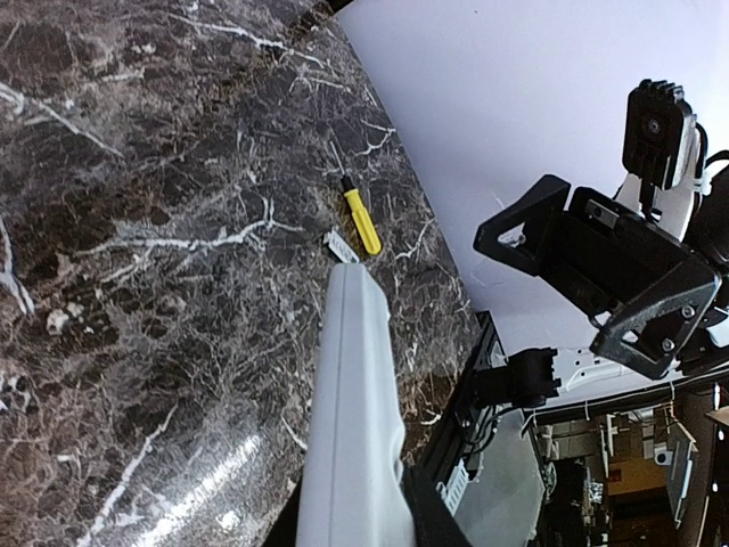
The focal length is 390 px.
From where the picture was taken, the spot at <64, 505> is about 6.1 in away.
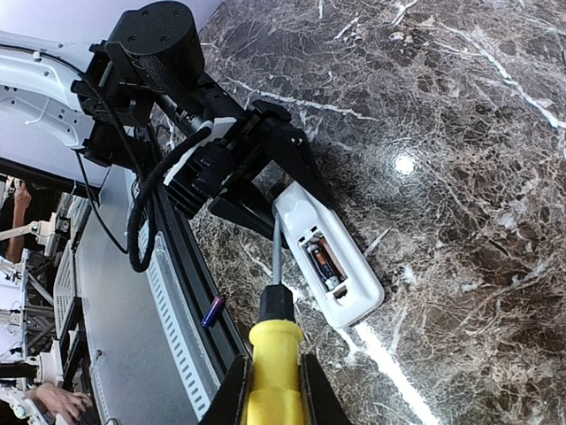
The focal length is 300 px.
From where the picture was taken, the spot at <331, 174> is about 10.5 in away.
